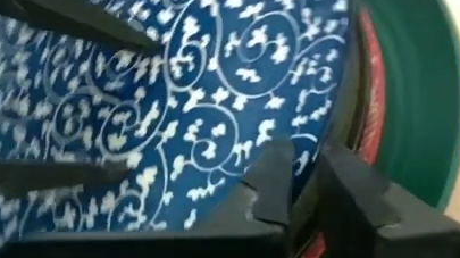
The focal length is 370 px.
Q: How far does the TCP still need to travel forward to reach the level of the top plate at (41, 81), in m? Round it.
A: About 0.06 m.
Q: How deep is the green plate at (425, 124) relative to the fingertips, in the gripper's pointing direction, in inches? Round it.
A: About 1 in.
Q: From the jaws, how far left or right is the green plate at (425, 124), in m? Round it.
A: Right 0.04 m.
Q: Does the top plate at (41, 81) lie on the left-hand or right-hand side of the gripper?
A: Left.
